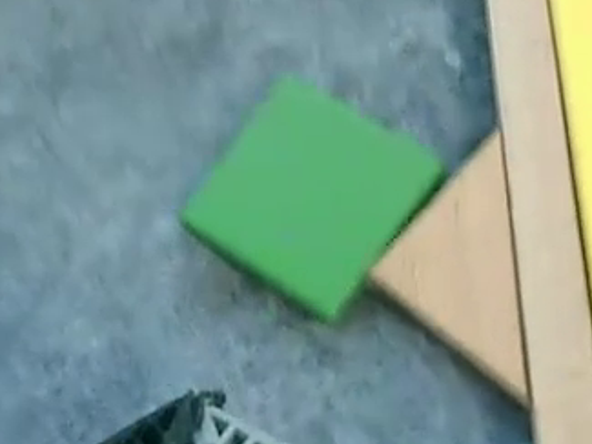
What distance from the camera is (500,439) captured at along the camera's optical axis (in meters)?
0.144

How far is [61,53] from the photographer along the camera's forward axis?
0.189 meters

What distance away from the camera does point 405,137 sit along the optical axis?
6.51 inches

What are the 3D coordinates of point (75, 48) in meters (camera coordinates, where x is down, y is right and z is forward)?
(-0.040, -0.050, 0.189)

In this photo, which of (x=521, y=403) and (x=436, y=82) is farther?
(x=436, y=82)

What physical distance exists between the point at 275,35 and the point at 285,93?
23 mm

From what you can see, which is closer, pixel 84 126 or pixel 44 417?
pixel 44 417

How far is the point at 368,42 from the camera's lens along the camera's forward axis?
0.174 m

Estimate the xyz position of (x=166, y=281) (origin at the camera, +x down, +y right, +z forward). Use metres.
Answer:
(0.012, -0.026, 0.165)

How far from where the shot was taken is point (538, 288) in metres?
0.141

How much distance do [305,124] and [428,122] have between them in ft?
0.082

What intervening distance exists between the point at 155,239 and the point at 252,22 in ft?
0.169

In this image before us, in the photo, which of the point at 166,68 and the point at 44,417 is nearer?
the point at 44,417

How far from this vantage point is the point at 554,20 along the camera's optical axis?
0.157 m

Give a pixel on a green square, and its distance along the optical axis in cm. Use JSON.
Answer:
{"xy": [310, 191], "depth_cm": 15.4}

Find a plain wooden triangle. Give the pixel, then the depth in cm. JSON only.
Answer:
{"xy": [465, 272], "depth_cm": 14.5}

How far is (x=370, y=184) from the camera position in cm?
15.2

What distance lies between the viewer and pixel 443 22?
0.172m
